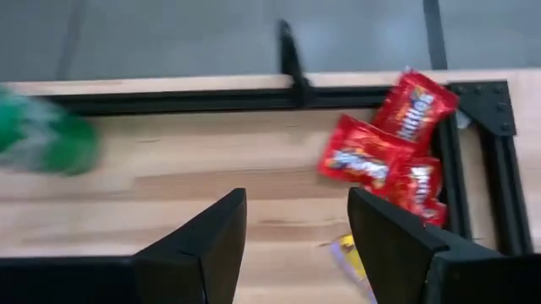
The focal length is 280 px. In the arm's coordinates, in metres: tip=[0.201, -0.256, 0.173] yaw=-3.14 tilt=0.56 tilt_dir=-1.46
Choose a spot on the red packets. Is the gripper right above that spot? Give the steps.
Red packets: at (381, 156)
Spot straight below the gripper: (298, 203)
Offset right in the picture ~ 0.085 m
Offset up in the picture ~ 0.047 m
Picture right, in the arm's axes = (cos(yaw), sin(yaw)) = (cos(-3.14), sin(-3.14)) = (-1.000, -0.002)
Picture up, in the arm's axes = (-sin(yaw), cos(yaw)) = (0.002, -1.000)
Move = offset right * picture right + offset up * picture up = 0.085 * (-1.000, -0.002) + 0.047 * (0.002, -1.000) = (-0.085, -0.047) m
New position = tip + move = (0.201, -0.256) + (-0.085, -0.047) = (0.116, -0.303) m
Length of the move = sqrt((-0.085)**2 + (-0.047)**2) = 0.097 m
Lined up (within 0.02 m)? 0.097 >= 0.02, so no
